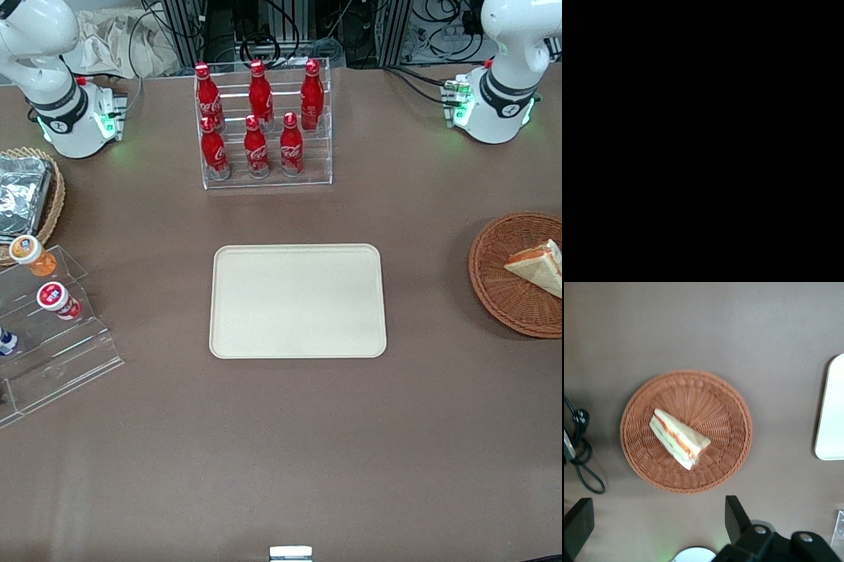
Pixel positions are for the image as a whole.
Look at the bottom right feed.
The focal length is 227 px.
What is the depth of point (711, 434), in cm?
54.9
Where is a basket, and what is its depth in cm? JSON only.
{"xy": [725, 401], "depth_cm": 50.6}
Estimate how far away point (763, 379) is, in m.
0.52
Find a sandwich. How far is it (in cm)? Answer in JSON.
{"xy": [678, 438], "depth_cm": 46.2}
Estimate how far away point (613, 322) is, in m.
0.48
